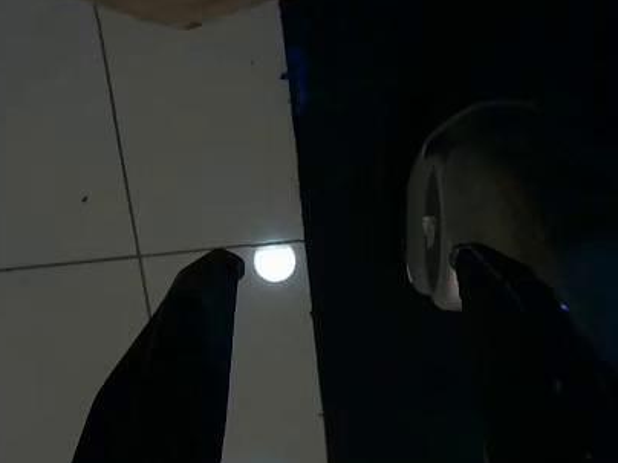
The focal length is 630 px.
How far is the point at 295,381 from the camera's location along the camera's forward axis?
2.287 feet

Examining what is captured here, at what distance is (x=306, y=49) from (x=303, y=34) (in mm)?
15

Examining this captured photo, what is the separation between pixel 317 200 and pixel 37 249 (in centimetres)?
30.9

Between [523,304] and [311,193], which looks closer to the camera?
[523,304]

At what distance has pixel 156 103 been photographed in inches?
24.95

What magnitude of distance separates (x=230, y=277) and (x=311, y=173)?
1.771 ft

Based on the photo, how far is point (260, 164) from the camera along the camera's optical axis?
25.31 inches

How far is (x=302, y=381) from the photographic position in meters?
0.70

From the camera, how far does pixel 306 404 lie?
70.4 cm

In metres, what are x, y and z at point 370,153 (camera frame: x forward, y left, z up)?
(0.633, -0.062, 0.081)

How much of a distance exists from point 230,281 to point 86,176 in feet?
1.96

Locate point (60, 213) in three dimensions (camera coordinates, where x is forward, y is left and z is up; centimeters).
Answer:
(66.8, 26.6, 2.1)

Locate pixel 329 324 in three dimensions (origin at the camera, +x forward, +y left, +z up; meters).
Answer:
(0.680, -0.021, -0.097)

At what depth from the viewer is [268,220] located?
0.66 metres

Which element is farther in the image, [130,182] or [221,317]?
[130,182]

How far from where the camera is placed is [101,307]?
0.69m

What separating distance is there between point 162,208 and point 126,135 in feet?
0.28

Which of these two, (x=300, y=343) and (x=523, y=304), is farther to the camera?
(x=300, y=343)

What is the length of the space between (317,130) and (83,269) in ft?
0.97

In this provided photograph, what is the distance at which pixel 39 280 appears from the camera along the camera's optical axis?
27.06 inches

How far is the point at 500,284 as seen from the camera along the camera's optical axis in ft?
0.31
